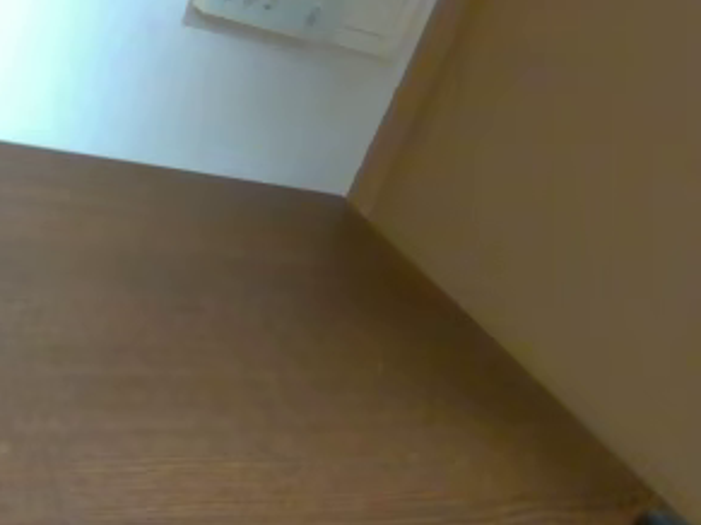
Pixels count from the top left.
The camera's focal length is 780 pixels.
Camera distance of the spot at pixel (242, 273)? Use cm. Roughly is fine. Answer in a sentence.
It's roughly 58 centimetres from the lens.
Depth of the spot at pixel (181, 56) from the viewer? Use cm. Roughly is fine. Tell me briefly.
Depth: 64 centimetres.
The spot at pixel (242, 273) from the spot at pixel (177, 246), distance? Use cm. Roughly is fine. Tell me briefly.
Approximately 5 centimetres.
If you stretched a string from the spot at pixel (675, 87) straight to the spot at pixel (268, 376), how long would it be? Use cm. Roughly is fine. Answer in a sentence.
My estimate is 35 centimetres.
Guess how far the spot at pixel (576, 497) is from the lens. Use cm. Roughly is fine. Tell me briefly.
51 centimetres from the camera.
